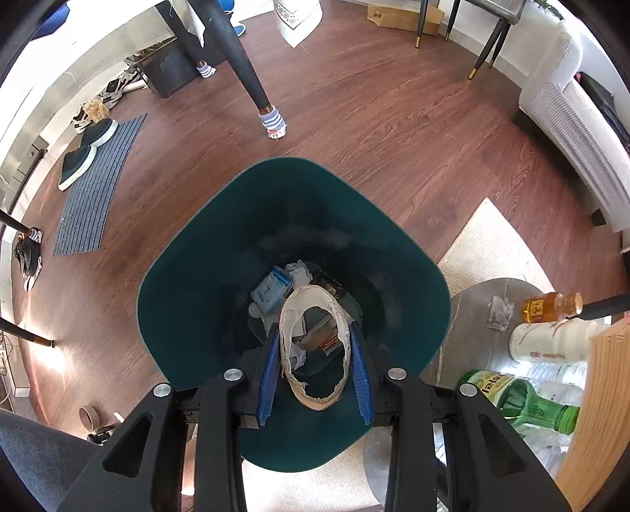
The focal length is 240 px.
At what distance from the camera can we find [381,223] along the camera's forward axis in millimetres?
193

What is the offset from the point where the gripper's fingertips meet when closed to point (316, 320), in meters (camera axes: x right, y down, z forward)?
(0.002, 0.063, 0.302)

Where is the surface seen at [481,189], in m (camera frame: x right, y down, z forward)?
(0.440, -0.201, 0.504)

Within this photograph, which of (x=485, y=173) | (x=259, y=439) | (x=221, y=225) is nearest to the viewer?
(x=259, y=439)

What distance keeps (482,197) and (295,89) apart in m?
0.623

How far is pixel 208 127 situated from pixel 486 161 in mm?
823

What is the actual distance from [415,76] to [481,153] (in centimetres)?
38.9

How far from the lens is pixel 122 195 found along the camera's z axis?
1.766ft

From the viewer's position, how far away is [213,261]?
10.39 inches

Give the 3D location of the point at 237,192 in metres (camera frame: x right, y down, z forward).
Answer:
(-0.071, -0.067, 0.207)

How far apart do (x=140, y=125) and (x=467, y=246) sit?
112.5cm

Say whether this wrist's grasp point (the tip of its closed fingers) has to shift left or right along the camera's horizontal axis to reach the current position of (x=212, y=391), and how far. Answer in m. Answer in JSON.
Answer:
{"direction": "left", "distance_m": 0.034}

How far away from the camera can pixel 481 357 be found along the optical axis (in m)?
0.288

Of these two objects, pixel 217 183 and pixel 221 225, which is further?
pixel 217 183

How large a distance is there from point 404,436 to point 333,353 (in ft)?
1.270

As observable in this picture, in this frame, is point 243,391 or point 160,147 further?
point 160,147

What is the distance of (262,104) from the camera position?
1.457 ft

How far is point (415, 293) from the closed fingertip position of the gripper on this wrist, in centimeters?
12.9

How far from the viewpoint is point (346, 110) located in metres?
0.573

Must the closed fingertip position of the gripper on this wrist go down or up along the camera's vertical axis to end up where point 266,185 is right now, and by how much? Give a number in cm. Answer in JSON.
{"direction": "up", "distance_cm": 11.5}

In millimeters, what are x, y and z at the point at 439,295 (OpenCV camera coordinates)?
(101, 25, 176)

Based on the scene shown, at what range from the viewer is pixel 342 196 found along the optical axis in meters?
0.205

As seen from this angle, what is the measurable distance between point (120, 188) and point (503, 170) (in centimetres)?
117.7

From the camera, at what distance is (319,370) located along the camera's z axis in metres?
0.411

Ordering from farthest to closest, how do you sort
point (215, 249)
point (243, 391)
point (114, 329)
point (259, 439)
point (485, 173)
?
point (485, 173)
point (114, 329)
point (215, 249)
point (259, 439)
point (243, 391)

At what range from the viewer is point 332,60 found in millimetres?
652
